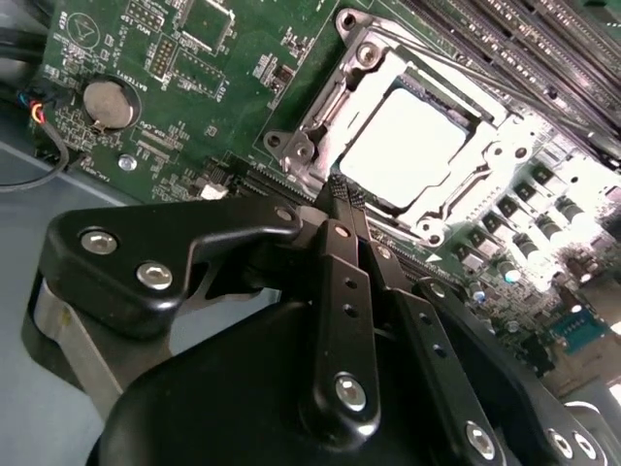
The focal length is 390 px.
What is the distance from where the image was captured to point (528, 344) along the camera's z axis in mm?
232

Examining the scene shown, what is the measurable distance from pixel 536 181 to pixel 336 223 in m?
0.112

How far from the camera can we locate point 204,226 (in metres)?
0.091

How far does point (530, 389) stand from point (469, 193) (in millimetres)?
107

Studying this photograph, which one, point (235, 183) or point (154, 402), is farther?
point (235, 183)

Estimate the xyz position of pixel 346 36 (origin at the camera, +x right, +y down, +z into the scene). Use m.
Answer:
(0.014, -0.074, 0.145)

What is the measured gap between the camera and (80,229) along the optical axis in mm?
73

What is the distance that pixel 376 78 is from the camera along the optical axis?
0.148 metres

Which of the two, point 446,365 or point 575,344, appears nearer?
point 446,365

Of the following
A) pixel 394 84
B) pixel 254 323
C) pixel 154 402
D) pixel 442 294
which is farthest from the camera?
pixel 394 84

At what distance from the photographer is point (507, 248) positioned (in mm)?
198

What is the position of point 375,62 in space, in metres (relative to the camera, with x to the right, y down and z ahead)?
(0.025, -0.064, 0.145)

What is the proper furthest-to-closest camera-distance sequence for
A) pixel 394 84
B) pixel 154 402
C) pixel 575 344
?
1. pixel 575 344
2. pixel 394 84
3. pixel 154 402

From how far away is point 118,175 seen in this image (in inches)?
7.16

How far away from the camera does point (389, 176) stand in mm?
169

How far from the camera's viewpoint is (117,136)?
0.171m

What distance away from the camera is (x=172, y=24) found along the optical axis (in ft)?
0.480

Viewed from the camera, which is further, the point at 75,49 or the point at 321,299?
the point at 75,49

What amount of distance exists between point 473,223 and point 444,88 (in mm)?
70

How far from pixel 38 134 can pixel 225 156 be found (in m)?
0.084

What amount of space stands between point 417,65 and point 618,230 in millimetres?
134

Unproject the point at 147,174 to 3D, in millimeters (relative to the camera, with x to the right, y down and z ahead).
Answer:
(-76, -27, 181)
